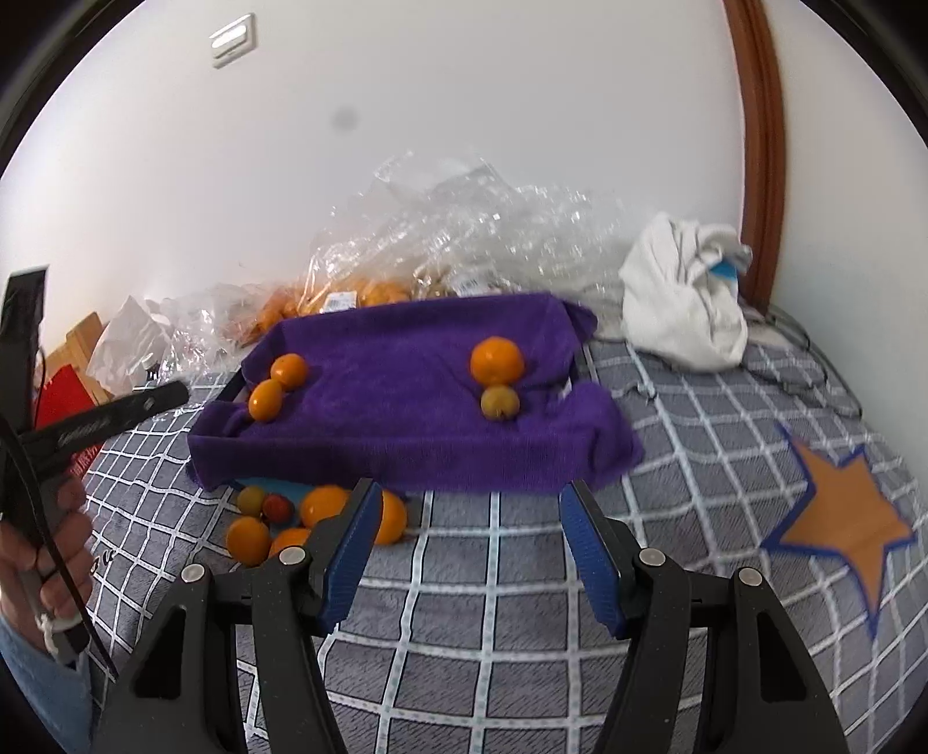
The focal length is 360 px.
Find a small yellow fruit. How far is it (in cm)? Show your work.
Location: (497, 401)
Endpoints: (480, 403), (519, 403)
Apparent size = 519 − 480 = 39 px
True size ≈ 2.8 cm
Depth = focal length × true size ÷ apparent size = 360 × 2.8 ÷ 39 = 25.8 cm
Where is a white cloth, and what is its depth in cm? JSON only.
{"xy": [681, 312], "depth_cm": 25.9}
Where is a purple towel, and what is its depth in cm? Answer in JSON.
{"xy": [388, 406], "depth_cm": 29.4}
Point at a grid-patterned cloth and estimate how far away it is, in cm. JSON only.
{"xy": [471, 642], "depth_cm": 14.6}
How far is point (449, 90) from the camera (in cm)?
34.9
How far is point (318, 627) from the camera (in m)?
0.058
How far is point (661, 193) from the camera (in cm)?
41.6
